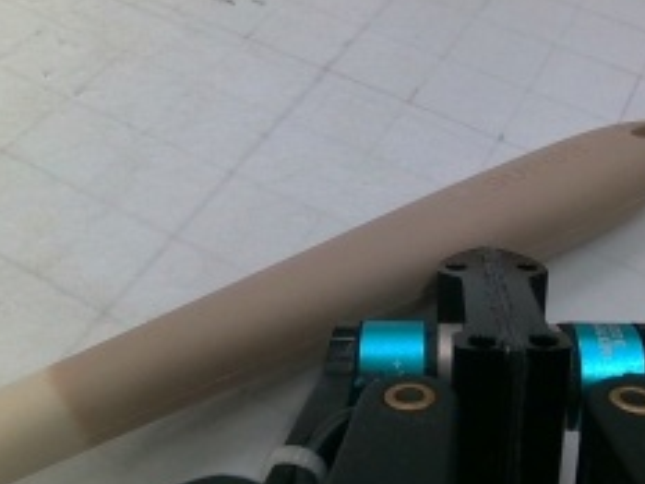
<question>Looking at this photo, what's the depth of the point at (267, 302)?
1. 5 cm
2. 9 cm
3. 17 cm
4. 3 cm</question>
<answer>2</answer>
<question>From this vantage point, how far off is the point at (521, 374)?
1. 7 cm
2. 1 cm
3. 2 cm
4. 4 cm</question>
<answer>1</answer>
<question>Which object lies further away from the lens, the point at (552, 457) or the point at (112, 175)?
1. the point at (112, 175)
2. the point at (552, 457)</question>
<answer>1</answer>
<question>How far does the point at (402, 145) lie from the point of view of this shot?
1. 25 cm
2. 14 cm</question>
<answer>2</answer>
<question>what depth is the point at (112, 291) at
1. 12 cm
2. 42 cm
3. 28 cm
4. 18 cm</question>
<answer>1</answer>
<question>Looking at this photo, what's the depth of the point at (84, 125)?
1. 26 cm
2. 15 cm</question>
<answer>2</answer>
